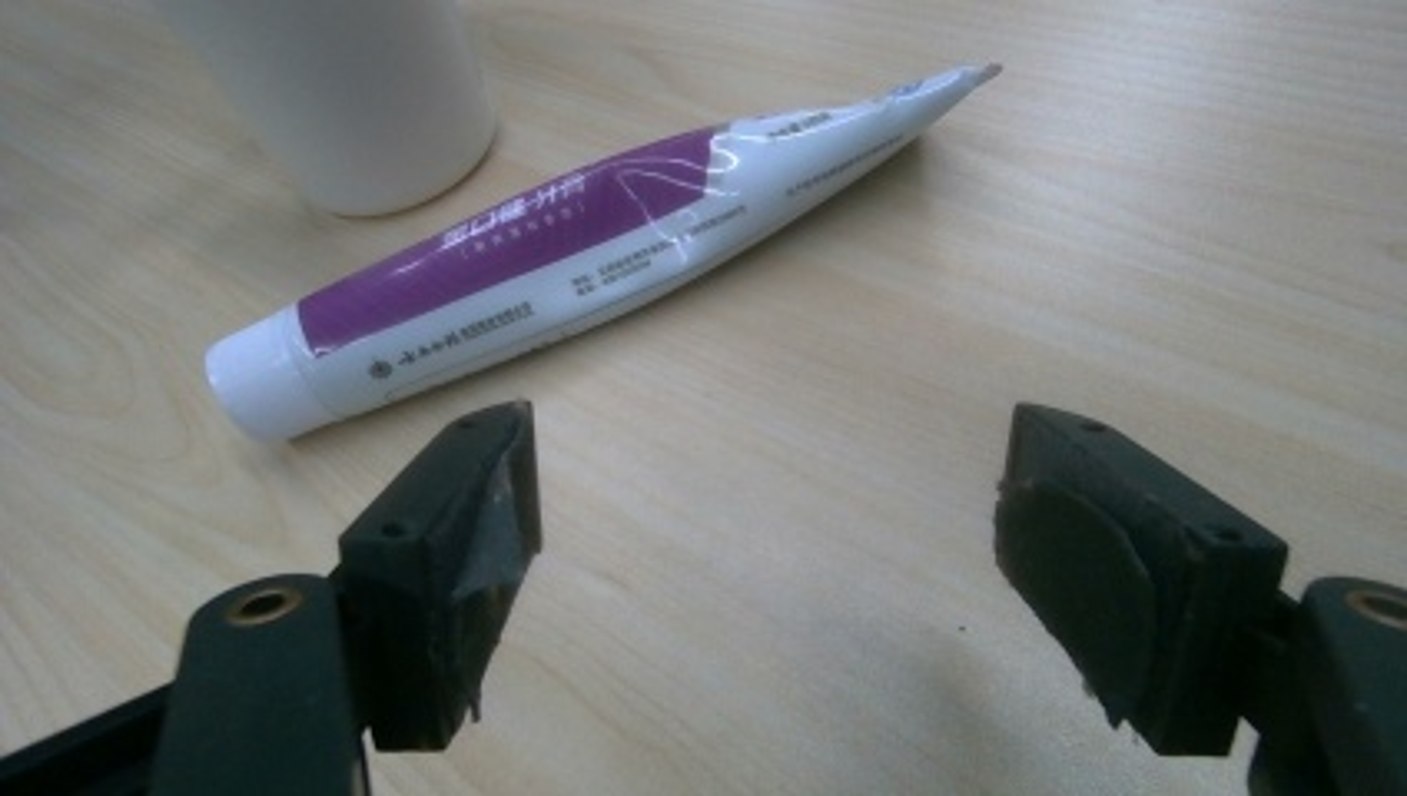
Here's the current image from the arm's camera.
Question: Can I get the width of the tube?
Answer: Approx. 34 millimetres.

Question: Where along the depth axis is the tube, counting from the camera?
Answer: Approx. 172 millimetres.

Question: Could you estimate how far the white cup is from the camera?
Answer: Approx. 188 millimetres.

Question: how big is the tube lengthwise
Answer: Approx. 195 millimetres.

